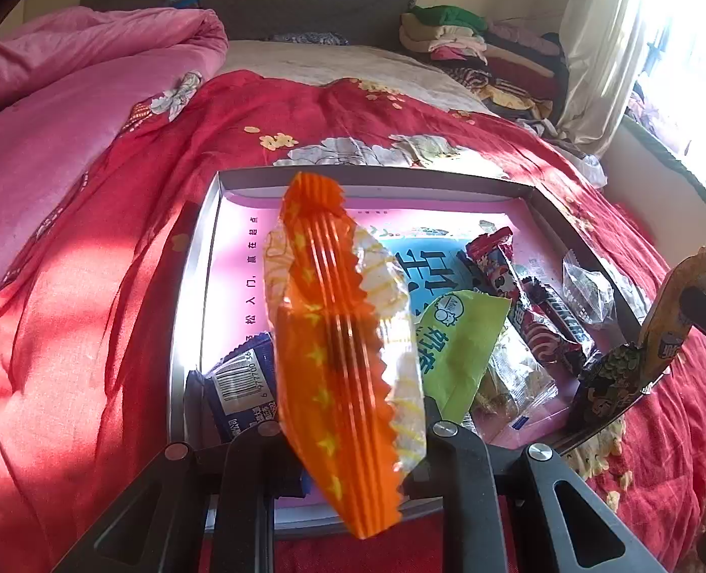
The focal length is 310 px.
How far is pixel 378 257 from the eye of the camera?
0.084 meters

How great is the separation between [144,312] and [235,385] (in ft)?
0.275

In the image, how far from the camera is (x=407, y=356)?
7.3cm

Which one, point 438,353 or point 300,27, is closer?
point 438,353

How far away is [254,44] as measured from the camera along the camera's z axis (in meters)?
1.050

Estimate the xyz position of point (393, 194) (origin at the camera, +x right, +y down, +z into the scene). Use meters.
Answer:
(0.034, -0.078, 0.255)

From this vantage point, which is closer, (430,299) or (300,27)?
(430,299)

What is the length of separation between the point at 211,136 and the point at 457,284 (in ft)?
0.947

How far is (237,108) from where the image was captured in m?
0.345

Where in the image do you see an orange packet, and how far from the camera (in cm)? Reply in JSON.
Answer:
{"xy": [337, 348], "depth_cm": 6.9}

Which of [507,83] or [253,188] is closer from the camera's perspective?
[253,188]

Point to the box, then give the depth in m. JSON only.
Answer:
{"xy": [377, 179], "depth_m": 0.244}

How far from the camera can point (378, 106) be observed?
435 millimetres

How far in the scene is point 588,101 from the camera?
1103 mm

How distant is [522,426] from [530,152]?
1.696ft

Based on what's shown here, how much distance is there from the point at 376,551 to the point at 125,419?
131 millimetres

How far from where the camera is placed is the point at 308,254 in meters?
0.080

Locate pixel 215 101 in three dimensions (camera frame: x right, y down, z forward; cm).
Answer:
(-19.3, -25.7, 34.6)

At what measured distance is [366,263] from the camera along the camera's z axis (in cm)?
8.2
